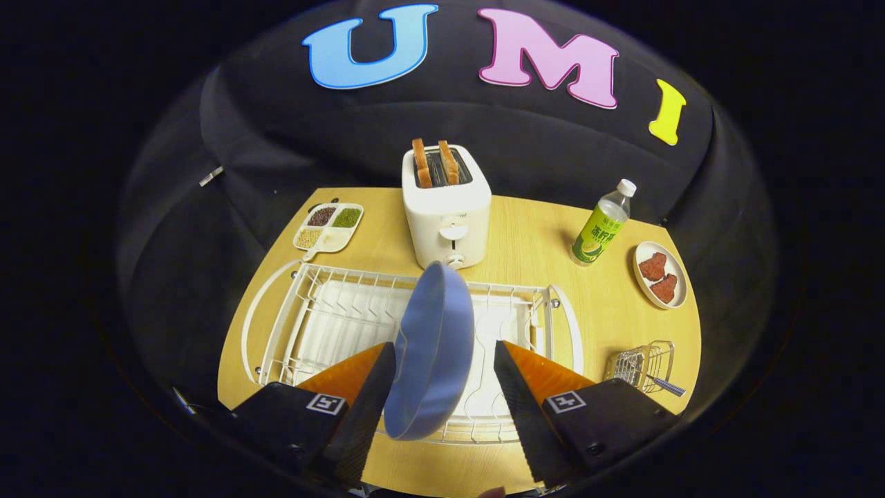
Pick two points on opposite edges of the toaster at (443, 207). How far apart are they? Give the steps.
Real size ≈ 11.6 cm
Endpoints: (405, 211), (490, 203)
Size in pixels = √((490 − 405)² + (211 − 203)²) = 85 px
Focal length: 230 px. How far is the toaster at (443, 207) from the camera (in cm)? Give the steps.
Depth = focal length × real size / size in pixels = 230 × 11.6 / 85 = 31.4 cm
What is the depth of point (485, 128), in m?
0.455
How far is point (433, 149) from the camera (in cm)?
39.2
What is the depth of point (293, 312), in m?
0.325
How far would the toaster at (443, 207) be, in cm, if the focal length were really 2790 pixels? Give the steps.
Depth = focal length × real size / size in pixels = 2790 × 11.6 / 85 = 380.8 cm
